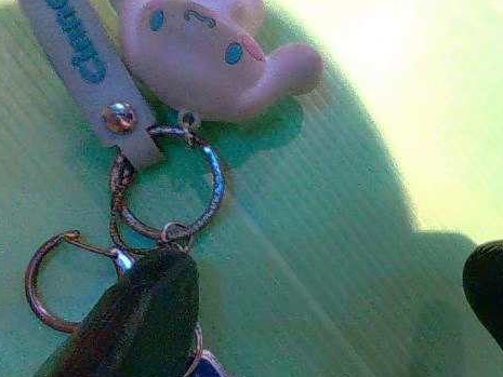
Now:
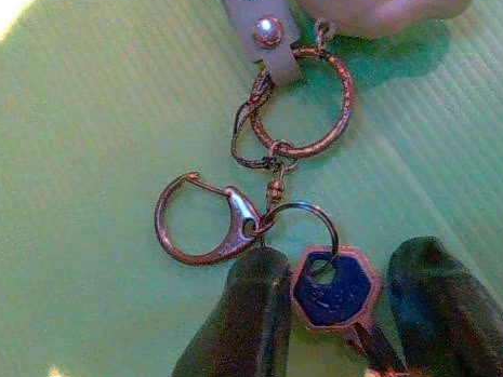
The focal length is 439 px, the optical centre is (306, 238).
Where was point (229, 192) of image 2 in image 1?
moved
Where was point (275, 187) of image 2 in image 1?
moved
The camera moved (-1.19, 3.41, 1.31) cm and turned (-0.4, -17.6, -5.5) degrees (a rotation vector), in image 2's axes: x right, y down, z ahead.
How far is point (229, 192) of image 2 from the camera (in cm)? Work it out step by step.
Same point in image 1: it moved, so can't triangulate
Depth by eye ≈ 10.9 cm
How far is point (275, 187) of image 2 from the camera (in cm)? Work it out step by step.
Same point in image 1: it moved, so can't triangulate
Depth by eye ≈ 10.7 cm
